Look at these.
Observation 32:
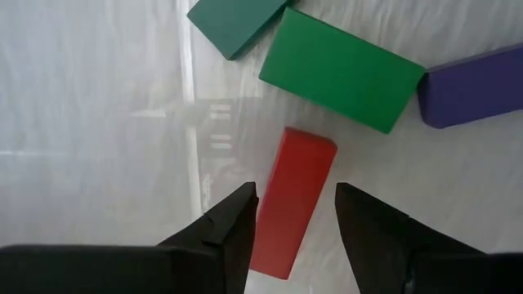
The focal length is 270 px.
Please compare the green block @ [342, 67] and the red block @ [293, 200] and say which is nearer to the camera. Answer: The green block is closer to the camera.
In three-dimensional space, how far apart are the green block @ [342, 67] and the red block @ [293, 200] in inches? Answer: About 2.5 inches, straight-line.
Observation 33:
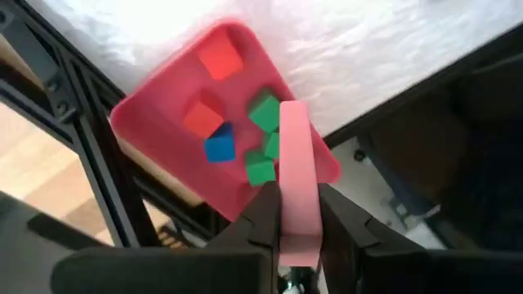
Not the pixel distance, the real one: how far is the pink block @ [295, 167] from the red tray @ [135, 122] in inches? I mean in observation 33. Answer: About 7.5 inches.
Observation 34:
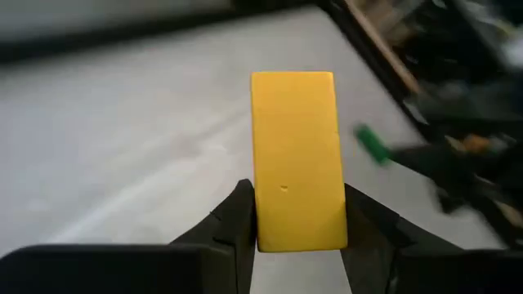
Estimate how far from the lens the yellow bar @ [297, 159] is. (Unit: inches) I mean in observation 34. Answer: Its depth is about 3.5 inches.
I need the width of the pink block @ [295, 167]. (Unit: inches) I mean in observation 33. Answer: Something like 0.5 inches.
